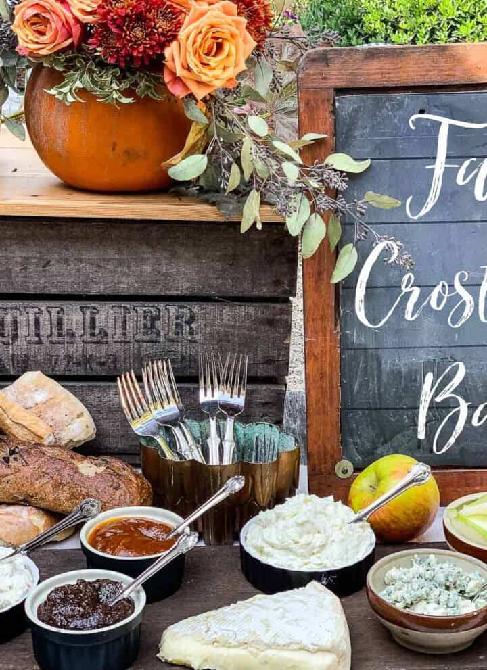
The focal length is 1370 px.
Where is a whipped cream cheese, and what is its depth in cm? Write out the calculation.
Position in the image: (309, 535)
Edges: (247, 534), (374, 535)
Size in pixels = √((374 − 247)² + (535 − 534)²) = 127 px
Real size ≈ 11.6 cm
Depth = focal length × real size / size in pixels = 1370 × 11.6 / 127 = 125.1 cm
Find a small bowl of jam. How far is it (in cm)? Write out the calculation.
Position in the image: (134, 546)
Edges: (88, 520), (183, 572)
Size in pixels = √((183 − 88)² + (572 − 520)²) = 108 px
Real size ≈ 9.8 cm
Depth = focal length × real size / size in pixels = 1370 × 9.8 / 108 = 124.3 cm
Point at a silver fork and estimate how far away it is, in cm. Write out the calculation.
Position in the image: (210, 402)
Edges: (206, 353), (214, 464)
Size in pixels = √((214 − 206)² + (464 − 353)²) = 111 px
Real size ≈ 11.4 cm
Depth = focal length × real size / size in pixels = 1370 × 11.4 / 111 = 140.7 cm
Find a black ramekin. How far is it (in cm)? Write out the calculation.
Position in the image: (301, 578)
Edges: (241, 566), (366, 579)
Size in pixels = √((366 − 241)² + (579 − 566)²) = 126 px
Real size ≈ 11.3 cm
Depth = focal length × real size / size in pixels = 1370 × 11.3 / 126 = 122.9 cm
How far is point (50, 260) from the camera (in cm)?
144.1
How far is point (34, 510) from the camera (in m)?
1.327
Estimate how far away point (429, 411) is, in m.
1.393
